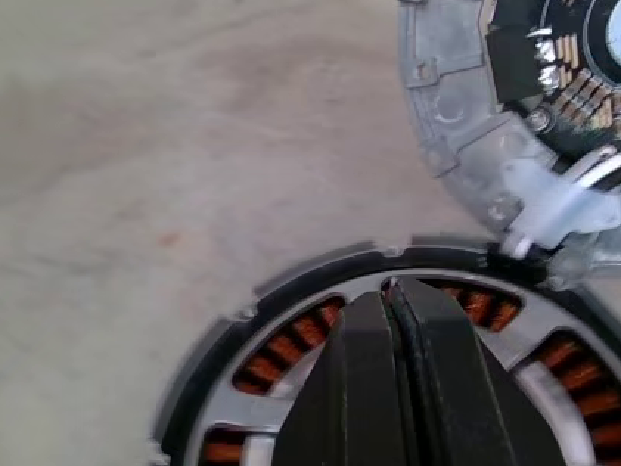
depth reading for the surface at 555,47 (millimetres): 105
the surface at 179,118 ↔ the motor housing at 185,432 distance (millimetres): 131
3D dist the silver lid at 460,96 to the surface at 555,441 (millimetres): 73
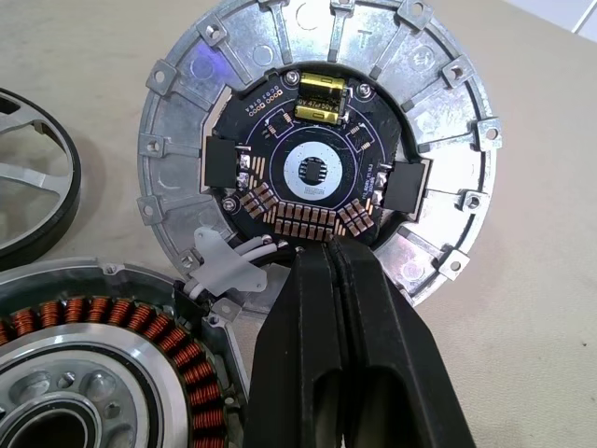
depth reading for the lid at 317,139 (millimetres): 98
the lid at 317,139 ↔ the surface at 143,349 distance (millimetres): 72
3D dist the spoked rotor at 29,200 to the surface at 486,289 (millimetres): 184
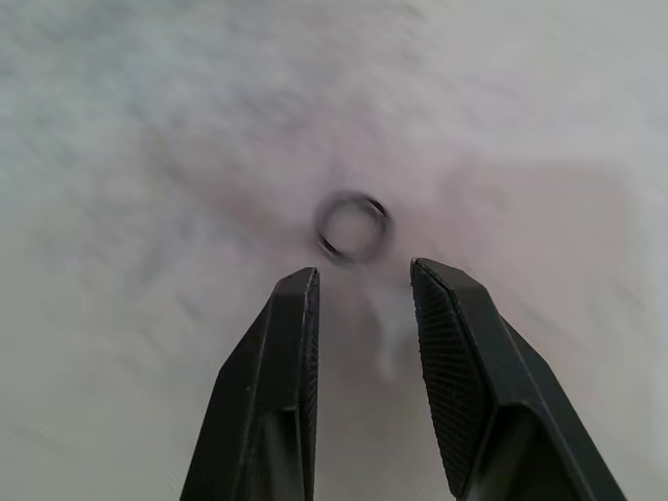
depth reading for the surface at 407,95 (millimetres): 119
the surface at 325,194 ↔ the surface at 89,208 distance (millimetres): 65
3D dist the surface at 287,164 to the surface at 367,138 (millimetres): 24
